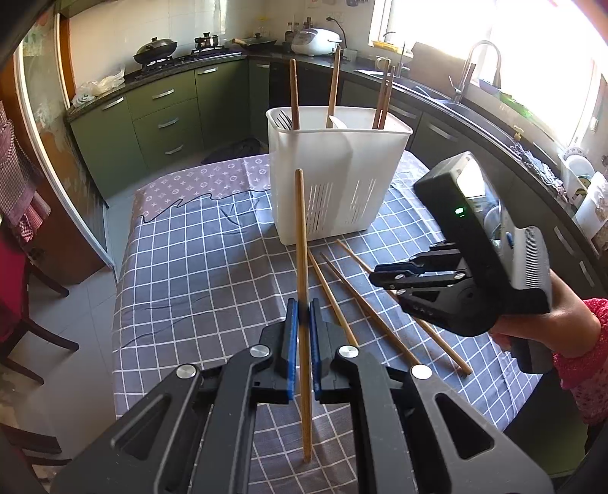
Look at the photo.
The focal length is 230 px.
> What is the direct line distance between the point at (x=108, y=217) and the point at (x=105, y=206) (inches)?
4.5in
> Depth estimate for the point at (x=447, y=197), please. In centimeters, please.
10.6cm
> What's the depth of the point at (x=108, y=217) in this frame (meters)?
1.221m
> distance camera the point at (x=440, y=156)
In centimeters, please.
71.2cm
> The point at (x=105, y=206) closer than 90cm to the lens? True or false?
false
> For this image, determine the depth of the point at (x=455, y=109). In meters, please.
0.789m
